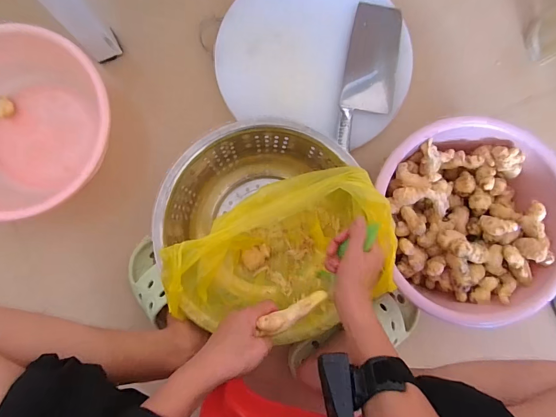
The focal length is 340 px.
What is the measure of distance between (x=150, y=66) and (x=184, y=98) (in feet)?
0.299

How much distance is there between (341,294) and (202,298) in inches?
8.88

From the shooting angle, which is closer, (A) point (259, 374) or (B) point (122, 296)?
(A) point (259, 374)

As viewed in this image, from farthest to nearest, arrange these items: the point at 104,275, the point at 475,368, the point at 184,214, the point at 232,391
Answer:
the point at 104,275
the point at 184,214
the point at 232,391
the point at 475,368

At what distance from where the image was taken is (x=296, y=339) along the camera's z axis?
1.716 feet

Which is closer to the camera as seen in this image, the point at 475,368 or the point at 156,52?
the point at 475,368

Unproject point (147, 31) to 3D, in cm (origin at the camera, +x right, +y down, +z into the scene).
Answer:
(-26.5, -35.9, 68.4)

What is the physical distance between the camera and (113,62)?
65.9cm

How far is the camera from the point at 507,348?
666 mm

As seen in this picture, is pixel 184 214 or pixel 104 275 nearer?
pixel 184 214

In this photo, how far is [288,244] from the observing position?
2.078 ft

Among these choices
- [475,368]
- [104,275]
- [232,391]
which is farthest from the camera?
[104,275]

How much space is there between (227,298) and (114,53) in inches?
20.05

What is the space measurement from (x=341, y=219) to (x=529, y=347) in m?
0.433

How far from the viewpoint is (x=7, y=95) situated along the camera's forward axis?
2.054ft

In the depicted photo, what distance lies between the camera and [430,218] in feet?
1.834

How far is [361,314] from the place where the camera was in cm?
41.0

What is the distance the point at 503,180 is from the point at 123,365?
24.85 inches

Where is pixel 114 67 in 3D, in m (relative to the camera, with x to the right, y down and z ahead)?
(-0.321, -0.277, 0.662)

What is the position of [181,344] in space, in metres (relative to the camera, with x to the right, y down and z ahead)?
(-0.144, 0.203, 0.502)

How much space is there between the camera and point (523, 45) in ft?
2.220

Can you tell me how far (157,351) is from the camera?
471 millimetres

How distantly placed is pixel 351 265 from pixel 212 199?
0.957 ft
